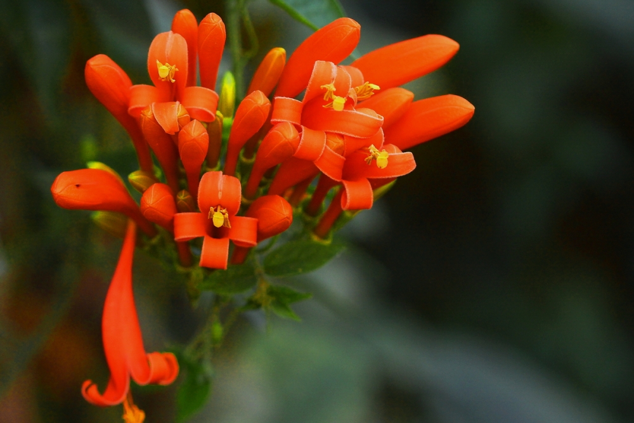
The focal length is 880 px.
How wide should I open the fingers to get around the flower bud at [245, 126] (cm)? Width-wise, the flower bud at [245, 126] comes in at 1.1 cm.
